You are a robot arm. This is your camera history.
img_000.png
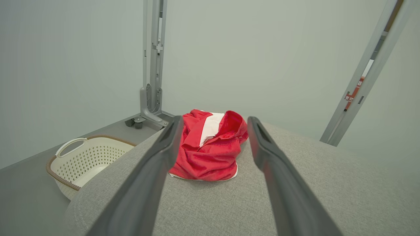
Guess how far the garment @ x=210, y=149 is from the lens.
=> It's 291 mm away.
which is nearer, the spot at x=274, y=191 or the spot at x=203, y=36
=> The spot at x=274, y=191 is nearer.
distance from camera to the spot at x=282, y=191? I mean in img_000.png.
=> The camera is 63 mm from the spot at x=282, y=191.
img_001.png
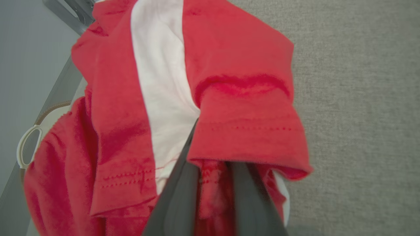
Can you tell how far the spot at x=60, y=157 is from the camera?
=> 111 mm.
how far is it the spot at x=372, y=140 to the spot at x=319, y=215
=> Best guess: 53 mm.
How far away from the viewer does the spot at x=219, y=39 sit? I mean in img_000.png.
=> I'd estimate 823 mm.
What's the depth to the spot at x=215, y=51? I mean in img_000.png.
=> Roughly 851 mm.
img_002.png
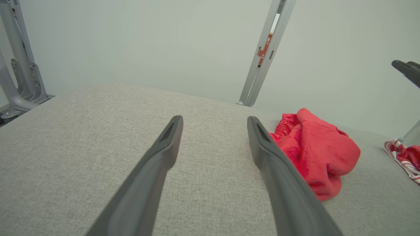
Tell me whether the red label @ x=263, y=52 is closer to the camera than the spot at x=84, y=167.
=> No.
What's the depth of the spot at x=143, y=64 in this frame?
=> Estimated at 707 mm.
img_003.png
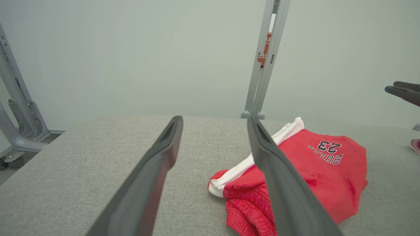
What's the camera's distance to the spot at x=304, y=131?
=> Around 377 mm.
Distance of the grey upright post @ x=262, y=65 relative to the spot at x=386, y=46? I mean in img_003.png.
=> Best guess: 516 mm.
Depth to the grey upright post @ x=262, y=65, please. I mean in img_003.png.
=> Its depth is about 658 mm.
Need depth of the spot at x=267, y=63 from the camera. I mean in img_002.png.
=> Roughly 690 mm from the viewpoint.
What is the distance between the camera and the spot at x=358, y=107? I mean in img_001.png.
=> Maybe 97 mm.
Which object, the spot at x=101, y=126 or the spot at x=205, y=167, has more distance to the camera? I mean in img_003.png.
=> Looks like the spot at x=101, y=126.
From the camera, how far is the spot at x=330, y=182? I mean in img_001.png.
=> Approximately 88 mm.
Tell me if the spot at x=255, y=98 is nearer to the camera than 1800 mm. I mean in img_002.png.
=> Yes.
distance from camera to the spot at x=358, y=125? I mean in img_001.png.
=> Maybe 94 mm.
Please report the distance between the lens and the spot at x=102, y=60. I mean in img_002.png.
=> I'd estimate 698 mm.
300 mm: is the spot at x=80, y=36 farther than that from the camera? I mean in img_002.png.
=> Yes.
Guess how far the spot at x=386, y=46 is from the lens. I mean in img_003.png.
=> It's roughly 615 mm from the lens.
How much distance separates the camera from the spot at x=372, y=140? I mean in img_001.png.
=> Its depth is about 90 mm.
